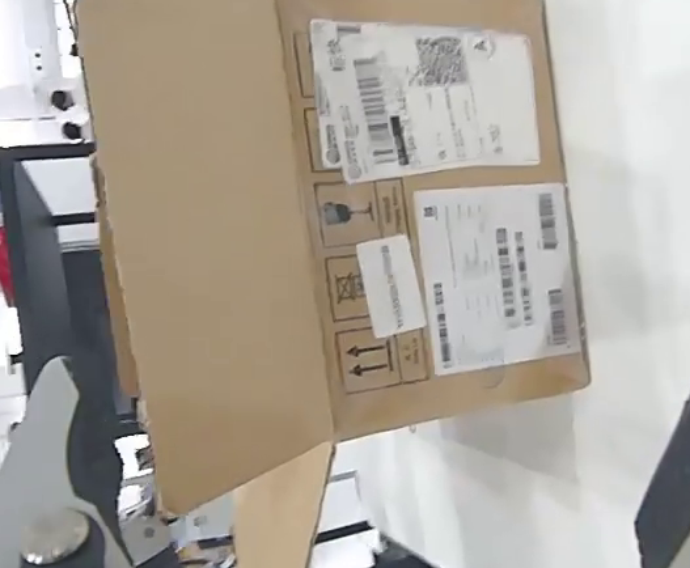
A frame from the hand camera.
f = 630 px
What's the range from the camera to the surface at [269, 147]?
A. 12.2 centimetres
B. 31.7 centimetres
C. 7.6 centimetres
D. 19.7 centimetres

B. 31.7 centimetres

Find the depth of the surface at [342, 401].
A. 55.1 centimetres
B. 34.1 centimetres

B. 34.1 centimetres

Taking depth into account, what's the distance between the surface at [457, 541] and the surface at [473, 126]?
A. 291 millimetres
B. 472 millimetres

B. 472 millimetres

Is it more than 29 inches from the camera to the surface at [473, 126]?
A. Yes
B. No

B. No

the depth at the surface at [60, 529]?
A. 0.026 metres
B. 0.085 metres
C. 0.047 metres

B. 0.085 metres

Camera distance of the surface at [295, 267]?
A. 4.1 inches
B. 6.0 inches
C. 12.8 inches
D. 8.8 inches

C. 12.8 inches

